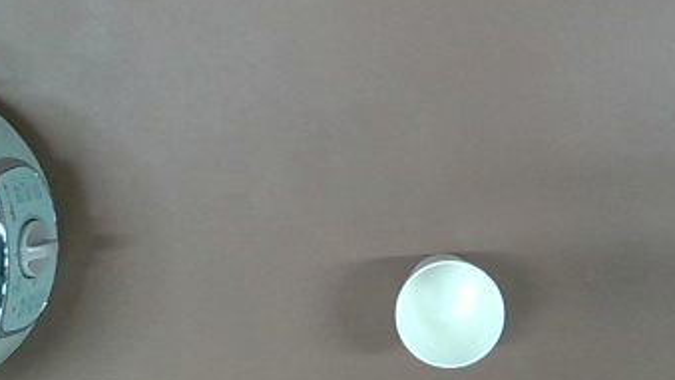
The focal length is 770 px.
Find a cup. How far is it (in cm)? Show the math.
Position in the image: (449, 299)
Opposite edges: (401, 289), (499, 338)
Size in the image = √((499 - 401)² + (338 - 289)²) = 110 px
Actual size ≈ 7.7 cm
Distance from the camera = focal length · actual size / size in the image = 770 · 7.7 / 110 = 53.9 cm
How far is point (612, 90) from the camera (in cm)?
62.6
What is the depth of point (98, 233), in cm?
61.5
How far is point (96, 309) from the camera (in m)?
0.617
